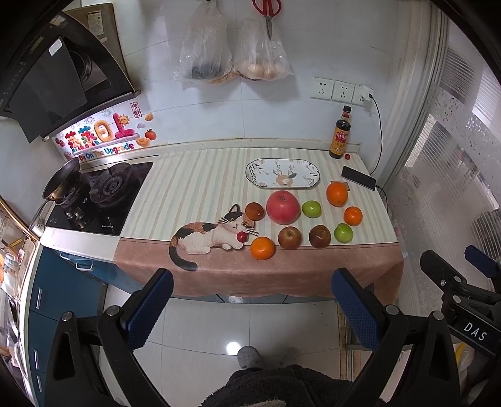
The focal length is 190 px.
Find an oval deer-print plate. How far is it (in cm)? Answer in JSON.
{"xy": [310, 183], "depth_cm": 67.4}
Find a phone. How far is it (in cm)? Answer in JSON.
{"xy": [358, 177], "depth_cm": 69.6}
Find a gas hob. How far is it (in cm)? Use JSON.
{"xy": [103, 194], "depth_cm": 67.8}
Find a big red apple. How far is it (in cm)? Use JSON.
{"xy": [282, 207], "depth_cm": 54.7}
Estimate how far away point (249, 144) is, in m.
0.820
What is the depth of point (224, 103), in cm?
66.9
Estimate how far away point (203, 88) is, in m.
0.607
